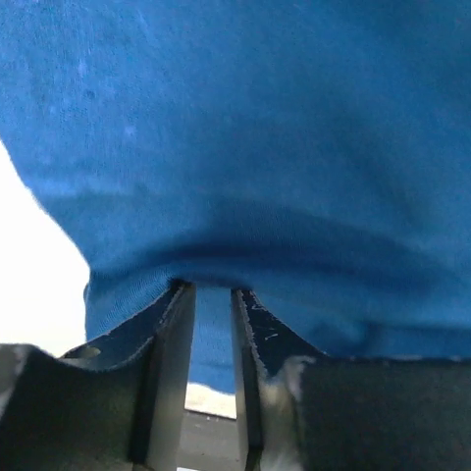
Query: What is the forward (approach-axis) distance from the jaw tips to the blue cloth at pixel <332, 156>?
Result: About 1.0 cm.
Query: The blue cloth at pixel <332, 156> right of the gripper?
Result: Yes
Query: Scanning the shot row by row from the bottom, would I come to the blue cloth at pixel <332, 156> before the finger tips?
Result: No.
